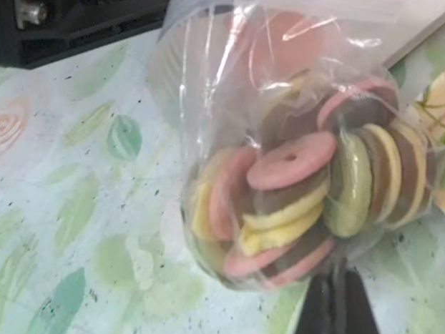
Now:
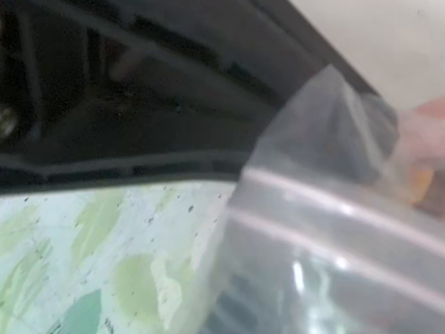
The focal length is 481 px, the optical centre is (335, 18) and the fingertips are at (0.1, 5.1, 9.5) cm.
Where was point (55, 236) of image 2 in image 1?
[39, 230]
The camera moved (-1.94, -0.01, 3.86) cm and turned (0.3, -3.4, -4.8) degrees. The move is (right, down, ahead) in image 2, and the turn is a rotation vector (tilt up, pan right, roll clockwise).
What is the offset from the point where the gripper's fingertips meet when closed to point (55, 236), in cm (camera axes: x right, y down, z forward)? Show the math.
Same point in image 1: (39, 230)
Lens distortion: small
With the camera's turn undone = (39, 230) rotated by (-0.3, 3.4, 4.8) degrees = (60, 202)
Disparity in y = 202 − 236 = -34 px
Pixels from centre = 202 − 18 = 184 px
Depth = (focal length × move down − pixels from centre × move ahead) ÷ disparity = (481 × (-0.01) − 184 × 3.86) ÷ (-34) = (-4.81 − 710.24) ÷ (-34) = -715.05 ÷ (-34) = 21.0 cm
Right of the camera ≈ -12.3 cm
Down from the camera ≈ 8.9 cm
From the fingertips = (right, down, depth) − fingertips = (-12.3, 8.9, 21.0) − (0.1, 5.1, 9.5) = (-12.4, 3.8, 11.5) cm
Between the fingers? no
